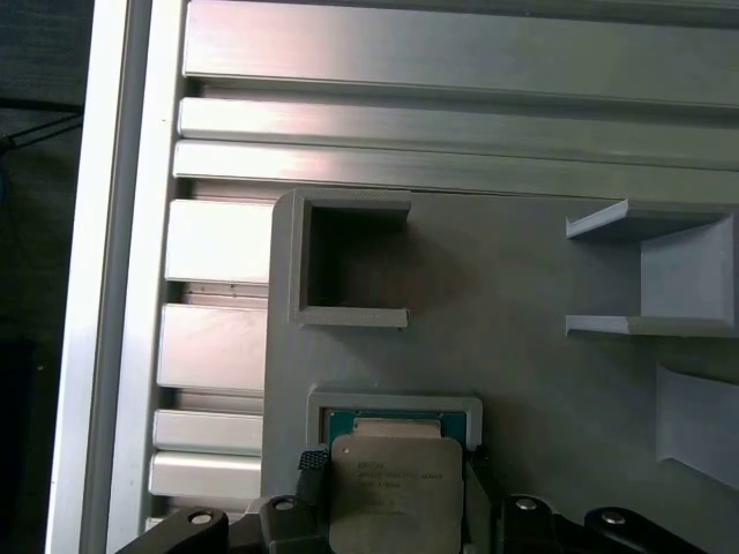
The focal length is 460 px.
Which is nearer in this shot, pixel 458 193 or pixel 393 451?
pixel 393 451

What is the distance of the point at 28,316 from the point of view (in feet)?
3.397

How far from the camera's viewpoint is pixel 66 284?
3.416 feet

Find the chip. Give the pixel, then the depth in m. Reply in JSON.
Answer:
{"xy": [395, 495], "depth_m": 0.143}

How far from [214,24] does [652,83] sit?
17.3cm

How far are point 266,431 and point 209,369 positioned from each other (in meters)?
0.032

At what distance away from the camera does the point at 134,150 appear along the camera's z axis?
0.586ft

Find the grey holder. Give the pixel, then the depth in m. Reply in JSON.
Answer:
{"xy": [520, 382], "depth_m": 0.164}

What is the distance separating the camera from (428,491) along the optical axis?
0.471 ft

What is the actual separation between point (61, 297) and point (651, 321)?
1.201m

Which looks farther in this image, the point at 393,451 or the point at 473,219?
the point at 473,219

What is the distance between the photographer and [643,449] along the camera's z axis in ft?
0.533

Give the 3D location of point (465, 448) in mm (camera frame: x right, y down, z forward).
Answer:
(33, 56, 152)

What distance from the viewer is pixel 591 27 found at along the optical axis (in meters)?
0.178

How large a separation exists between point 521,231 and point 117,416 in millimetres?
166

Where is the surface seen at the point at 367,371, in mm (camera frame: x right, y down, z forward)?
(0, 32, 164)

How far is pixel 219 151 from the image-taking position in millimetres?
177

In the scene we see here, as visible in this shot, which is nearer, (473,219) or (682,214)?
(682,214)

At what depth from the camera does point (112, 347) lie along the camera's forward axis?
0.573ft
